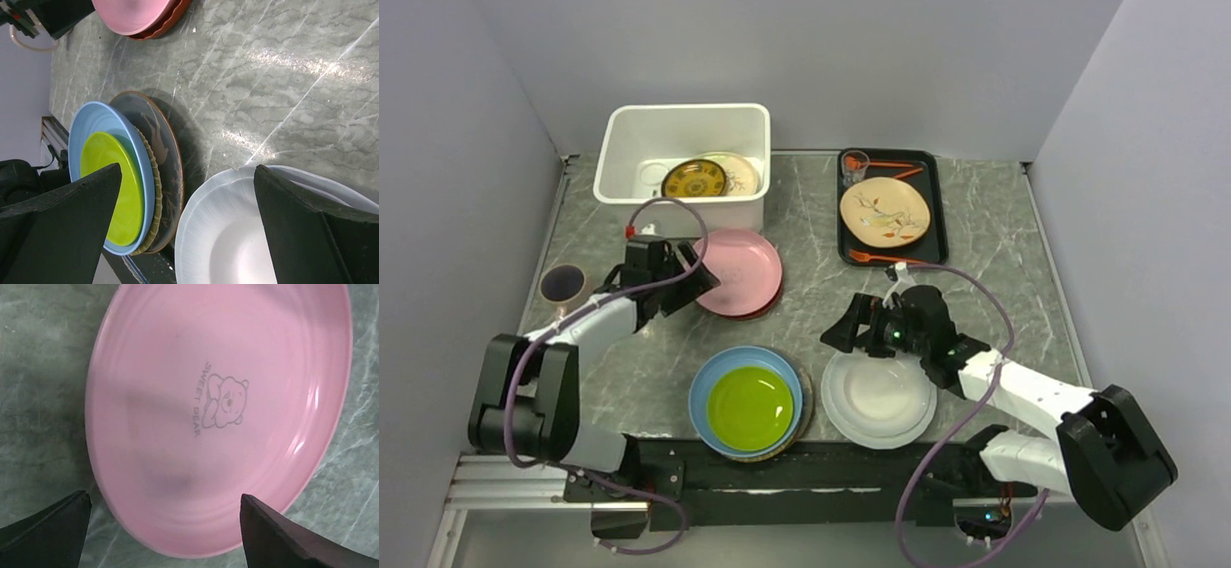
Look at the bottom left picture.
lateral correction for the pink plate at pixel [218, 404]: right
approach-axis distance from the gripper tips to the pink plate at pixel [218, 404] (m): 0.076
